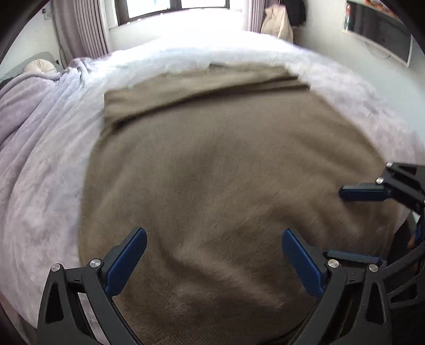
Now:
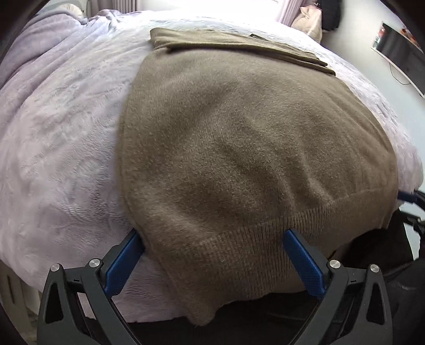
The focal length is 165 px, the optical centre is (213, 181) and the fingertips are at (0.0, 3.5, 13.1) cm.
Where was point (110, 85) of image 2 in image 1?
[67, 201]
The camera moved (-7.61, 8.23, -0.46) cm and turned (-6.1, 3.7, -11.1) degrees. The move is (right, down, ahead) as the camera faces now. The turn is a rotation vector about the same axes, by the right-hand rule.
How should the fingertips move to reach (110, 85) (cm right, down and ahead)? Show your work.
Same point in image 1: (67, 201)
Lens distortion: too large to triangulate
Estimated depth ≈ 13.7 cm
Right of the camera ≈ -11.8 cm
Down from the camera ≈ -11.0 cm
From the fingertips = (right, down, depth) − fingertips = (-11.8, -11.0, 13.7) − (0.0, 3.5, 13.1) = (-11.8, -14.5, 0.6) cm
Between the fingers? no
